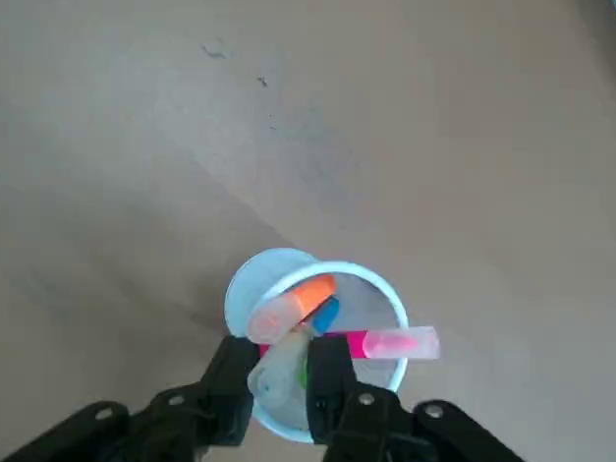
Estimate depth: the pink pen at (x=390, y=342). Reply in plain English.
The range from the camera to the pink pen at (x=390, y=342) is 7.3in.
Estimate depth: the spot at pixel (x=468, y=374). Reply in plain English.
The range from the camera to the spot at pixel (x=468, y=374) is 13.0in.
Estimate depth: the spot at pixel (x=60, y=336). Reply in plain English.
The range from the camera to the spot at pixel (x=60, y=336) is 8.9in.
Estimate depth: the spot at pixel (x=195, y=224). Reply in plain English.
The range from the camera to the spot at pixel (x=195, y=224) is 9.7in.
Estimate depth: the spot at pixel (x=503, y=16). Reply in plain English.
The range from the camera to the spot at pixel (x=503, y=16) is 12.3in.
